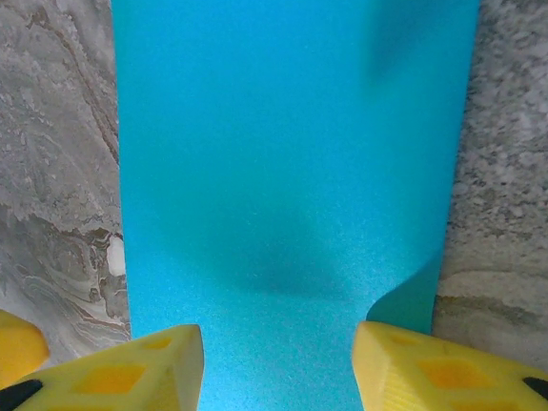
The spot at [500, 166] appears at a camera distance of 2.6 in.
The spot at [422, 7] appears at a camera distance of 2.6 in.
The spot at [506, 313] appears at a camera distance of 2.9 in.
